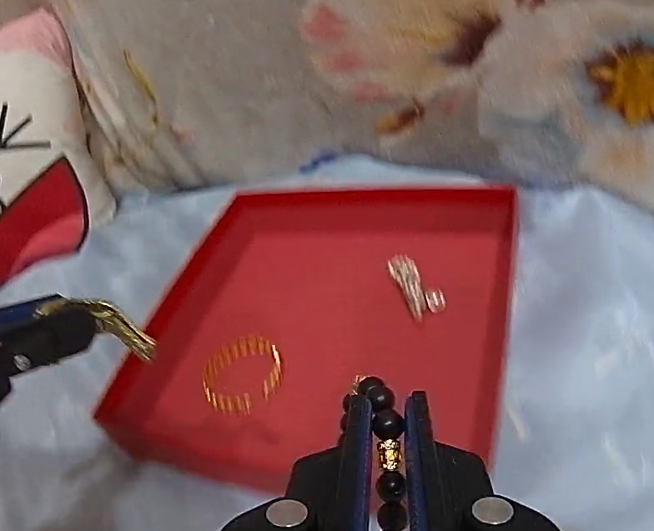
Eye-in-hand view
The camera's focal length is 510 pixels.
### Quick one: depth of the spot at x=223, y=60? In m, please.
0.453

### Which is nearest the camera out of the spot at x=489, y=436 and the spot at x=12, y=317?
spot at x=12, y=317

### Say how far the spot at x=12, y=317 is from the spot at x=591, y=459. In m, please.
0.299

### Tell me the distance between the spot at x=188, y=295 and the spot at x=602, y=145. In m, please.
0.333

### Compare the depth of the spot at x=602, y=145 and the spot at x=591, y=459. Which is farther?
spot at x=602, y=145

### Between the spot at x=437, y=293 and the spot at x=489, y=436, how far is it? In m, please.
0.128

